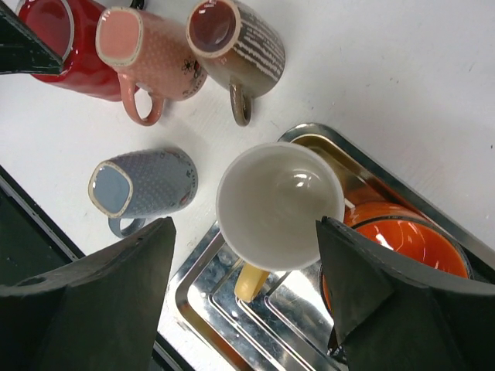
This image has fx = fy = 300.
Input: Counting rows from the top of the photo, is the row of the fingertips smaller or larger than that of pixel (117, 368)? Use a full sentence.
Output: The row number is smaller for the fingertips.
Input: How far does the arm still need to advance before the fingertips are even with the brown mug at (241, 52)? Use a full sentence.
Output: The approach depth from the fingertips to the brown mug at (241, 52) is about 12.6 cm.
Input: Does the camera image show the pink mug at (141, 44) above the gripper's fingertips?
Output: Yes.
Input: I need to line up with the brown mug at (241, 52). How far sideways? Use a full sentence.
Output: Measured left/right from the fingertips, the brown mug at (241, 52) sits 0.3 cm left.
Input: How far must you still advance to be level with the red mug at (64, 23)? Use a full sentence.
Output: Projected onto the approach axis, the distance from the fingertips to the red mug at (64, 23) comes to 17.9 cm.
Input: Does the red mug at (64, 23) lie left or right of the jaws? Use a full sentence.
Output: Relative to the gripper, the red mug at (64, 23) is on the left.
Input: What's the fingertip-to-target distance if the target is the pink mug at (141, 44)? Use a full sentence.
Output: From the fingertips, the distance to the pink mug at (141, 44) comes to 16.4 cm.
